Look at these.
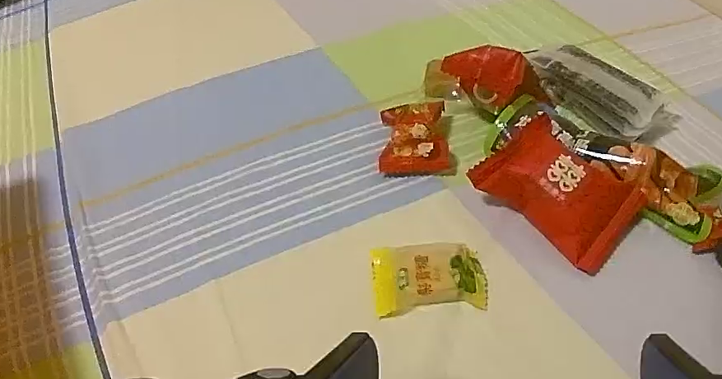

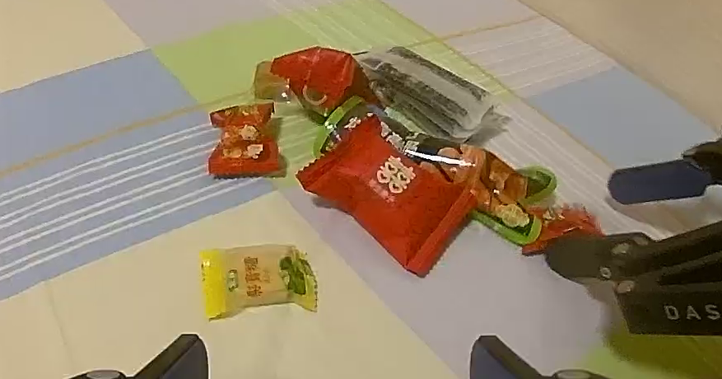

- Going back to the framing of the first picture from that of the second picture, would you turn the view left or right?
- left
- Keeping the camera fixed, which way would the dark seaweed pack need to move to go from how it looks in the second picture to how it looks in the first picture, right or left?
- right
